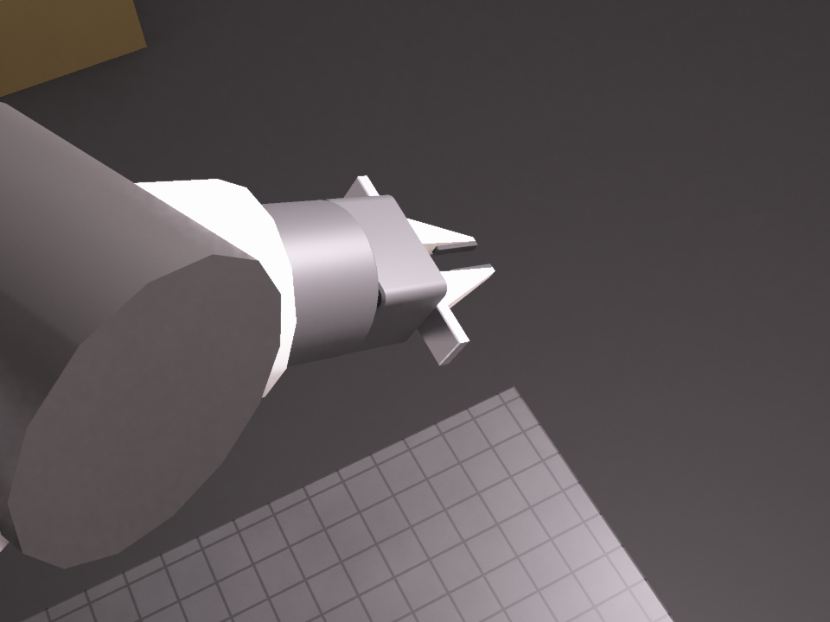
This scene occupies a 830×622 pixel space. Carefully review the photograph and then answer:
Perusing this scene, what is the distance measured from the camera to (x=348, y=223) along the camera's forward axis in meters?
0.37

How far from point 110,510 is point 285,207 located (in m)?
0.12

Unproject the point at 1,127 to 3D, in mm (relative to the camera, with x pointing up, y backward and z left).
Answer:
(54, -298, 121)

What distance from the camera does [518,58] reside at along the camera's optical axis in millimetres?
1995

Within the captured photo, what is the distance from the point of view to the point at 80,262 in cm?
25.7

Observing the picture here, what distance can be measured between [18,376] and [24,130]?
0.309ft

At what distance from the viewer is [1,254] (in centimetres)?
26.0

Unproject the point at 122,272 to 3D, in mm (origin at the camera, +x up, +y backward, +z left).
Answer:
(10, -255, 73)

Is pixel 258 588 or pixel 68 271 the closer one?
pixel 68 271

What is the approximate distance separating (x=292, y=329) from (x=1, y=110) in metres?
0.11

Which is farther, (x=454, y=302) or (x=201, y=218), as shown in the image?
(x=454, y=302)

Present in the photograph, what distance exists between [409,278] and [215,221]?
0.09m

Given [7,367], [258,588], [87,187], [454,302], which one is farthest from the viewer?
[258,588]

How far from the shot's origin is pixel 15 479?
249mm

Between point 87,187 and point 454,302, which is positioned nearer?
point 87,187

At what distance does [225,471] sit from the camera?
58.68 inches

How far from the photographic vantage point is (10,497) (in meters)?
0.25

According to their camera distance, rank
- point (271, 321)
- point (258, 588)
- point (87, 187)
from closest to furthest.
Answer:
point (87, 187) → point (271, 321) → point (258, 588)

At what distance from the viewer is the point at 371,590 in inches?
25.77

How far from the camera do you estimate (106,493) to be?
28.6cm

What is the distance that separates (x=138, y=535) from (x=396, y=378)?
1.26 metres

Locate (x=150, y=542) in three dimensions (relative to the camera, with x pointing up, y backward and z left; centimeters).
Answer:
(-32.5, -142.9, 37.1)

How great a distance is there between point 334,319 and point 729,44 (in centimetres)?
184.9
